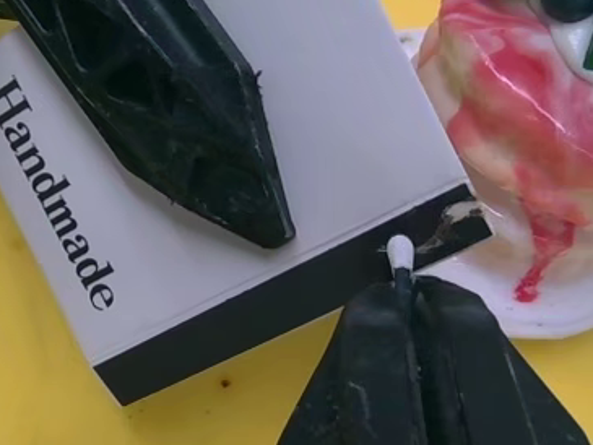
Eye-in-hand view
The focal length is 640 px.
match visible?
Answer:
Yes
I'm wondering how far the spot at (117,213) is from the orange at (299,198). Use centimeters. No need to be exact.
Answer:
Can't see any orange
